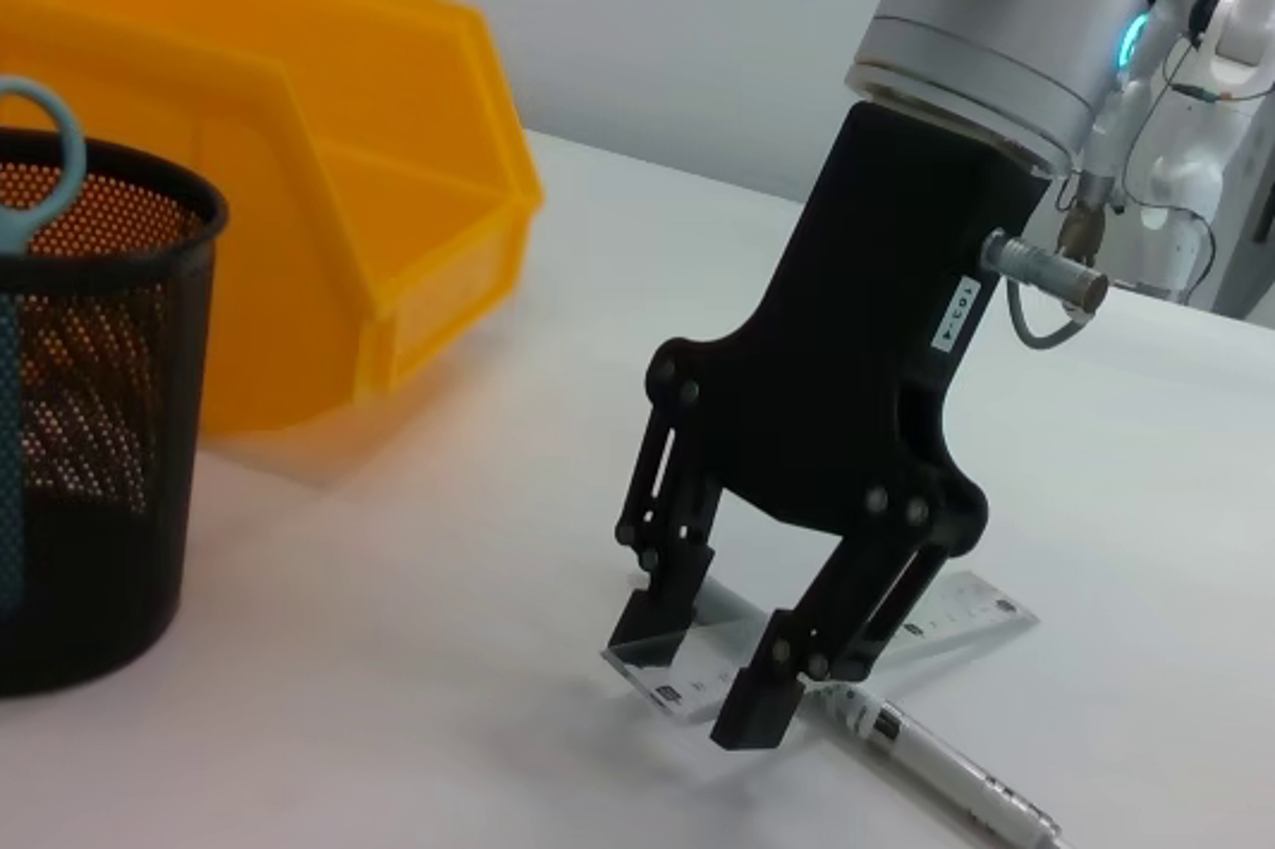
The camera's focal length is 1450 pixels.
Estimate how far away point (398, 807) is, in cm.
31.4
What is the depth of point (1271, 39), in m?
1.794
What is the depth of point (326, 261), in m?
0.403
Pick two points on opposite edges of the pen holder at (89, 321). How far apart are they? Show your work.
Real size ≈ 12.6 cm
Opposite edges: (45, 689), (113, 146)
Size in the image = √((113 − 45)² + (689 − 146)²) = 547 px
